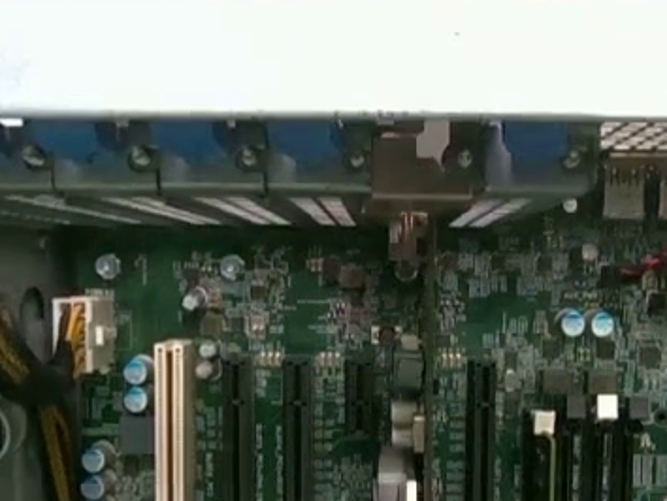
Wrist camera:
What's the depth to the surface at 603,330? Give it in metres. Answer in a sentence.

The surface at 603,330 is at a depth of 0.237 metres.

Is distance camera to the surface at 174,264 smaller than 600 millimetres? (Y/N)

Y

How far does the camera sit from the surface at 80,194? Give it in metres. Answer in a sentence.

From the viewpoint of this photo, the surface at 80,194 is 0.151 metres away.

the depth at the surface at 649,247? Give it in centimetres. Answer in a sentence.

Relative to the camera, the surface at 649,247 sits at a depth of 24.2 centimetres.

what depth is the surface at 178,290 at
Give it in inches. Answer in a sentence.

The surface at 178,290 has a depth from the camera of 10.0 inches.

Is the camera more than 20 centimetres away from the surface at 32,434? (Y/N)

Y

